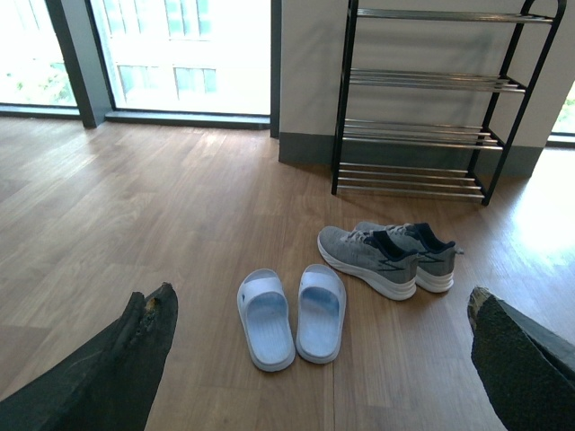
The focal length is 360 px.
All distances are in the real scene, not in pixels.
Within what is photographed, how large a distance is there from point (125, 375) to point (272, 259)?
2.607 feet

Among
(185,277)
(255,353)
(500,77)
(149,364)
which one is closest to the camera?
(149,364)

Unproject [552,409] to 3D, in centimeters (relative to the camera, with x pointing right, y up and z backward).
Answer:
(5.3, -3.8, -7.2)

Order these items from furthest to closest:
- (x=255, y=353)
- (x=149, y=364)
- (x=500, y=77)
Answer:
(x=500, y=77) > (x=255, y=353) > (x=149, y=364)

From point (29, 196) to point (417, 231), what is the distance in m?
1.173

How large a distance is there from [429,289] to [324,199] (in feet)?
1.442

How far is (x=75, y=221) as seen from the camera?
1.019 metres

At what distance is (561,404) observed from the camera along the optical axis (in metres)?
0.069

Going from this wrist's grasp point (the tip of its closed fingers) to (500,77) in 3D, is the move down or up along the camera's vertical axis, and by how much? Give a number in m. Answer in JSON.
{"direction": "up", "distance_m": 0.475}

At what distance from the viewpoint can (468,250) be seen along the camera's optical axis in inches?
35.35

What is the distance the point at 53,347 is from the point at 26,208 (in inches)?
24.16

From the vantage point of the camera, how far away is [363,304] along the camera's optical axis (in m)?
0.750

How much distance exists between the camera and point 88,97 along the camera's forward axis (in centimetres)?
164.4

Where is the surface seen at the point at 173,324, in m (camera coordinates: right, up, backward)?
(-0.032, -0.029, -0.102)

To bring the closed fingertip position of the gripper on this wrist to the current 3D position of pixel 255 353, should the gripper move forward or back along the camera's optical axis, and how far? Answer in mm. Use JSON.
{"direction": "forward", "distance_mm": 522}

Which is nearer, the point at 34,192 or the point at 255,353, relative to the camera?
the point at 255,353

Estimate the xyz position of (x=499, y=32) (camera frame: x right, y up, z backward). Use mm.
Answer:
(638, 567, -1071)

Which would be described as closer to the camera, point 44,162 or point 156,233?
point 156,233

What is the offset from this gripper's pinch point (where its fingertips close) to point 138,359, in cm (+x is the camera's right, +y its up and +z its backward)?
(-4.2, -0.9, 2.3)

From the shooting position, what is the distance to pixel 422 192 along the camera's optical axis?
3.666ft

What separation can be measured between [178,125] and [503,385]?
176.9cm

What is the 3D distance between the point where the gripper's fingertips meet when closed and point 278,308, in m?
0.616

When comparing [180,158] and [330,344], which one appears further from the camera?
[180,158]

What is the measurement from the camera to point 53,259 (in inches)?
34.46

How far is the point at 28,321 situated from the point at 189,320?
32.2cm

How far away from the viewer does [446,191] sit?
116.0 centimetres

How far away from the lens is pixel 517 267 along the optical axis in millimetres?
844
